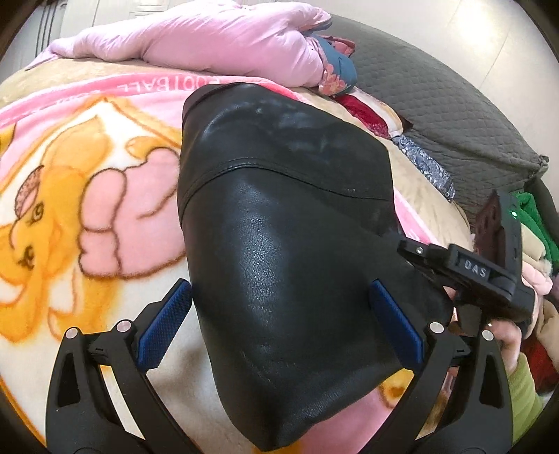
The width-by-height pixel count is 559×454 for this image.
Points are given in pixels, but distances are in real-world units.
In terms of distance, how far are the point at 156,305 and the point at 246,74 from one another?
72.2cm

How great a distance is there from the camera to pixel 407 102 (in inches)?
34.81

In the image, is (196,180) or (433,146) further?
(433,146)

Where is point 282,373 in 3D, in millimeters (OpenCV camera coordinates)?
(1, 63, 74)

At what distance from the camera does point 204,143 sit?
0.455 feet

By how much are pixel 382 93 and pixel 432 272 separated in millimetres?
1237

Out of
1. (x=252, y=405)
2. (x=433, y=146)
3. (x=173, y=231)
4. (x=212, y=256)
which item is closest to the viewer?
(x=252, y=405)

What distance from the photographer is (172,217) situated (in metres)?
0.18

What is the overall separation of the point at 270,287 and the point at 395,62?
1419 mm

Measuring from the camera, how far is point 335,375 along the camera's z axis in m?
0.08

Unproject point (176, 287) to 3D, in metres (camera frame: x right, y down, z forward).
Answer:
(-0.053, 0.033, 0.098)

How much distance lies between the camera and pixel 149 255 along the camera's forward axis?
0.502 ft

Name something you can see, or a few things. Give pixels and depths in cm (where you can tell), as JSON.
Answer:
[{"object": "black leather jacket", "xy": [290, 244], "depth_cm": 10.3}, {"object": "cartoon blanket", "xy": [87, 217]}, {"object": "pink duvet", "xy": [210, 38]}]

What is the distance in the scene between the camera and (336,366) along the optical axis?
0.08m

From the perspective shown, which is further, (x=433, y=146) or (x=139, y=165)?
(x=433, y=146)

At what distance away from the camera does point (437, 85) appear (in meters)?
0.74

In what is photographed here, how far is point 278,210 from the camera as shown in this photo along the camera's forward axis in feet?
0.37

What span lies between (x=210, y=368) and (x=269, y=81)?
0.69 metres
